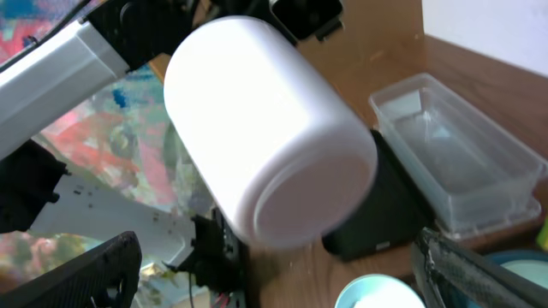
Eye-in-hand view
[request] Relative to the gripper's current aim, how far over and up or down is the small green bowl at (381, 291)? A rough figure will do. Reply in plain English.
[reply] 16 cm to the right and 27 cm down to line up with the small green bowl.
[request] I need the approach-axis distance from the fingertips to the small green bowl. A rough figure will do. Tell me briefly.
[reply] That'd be 21 cm.
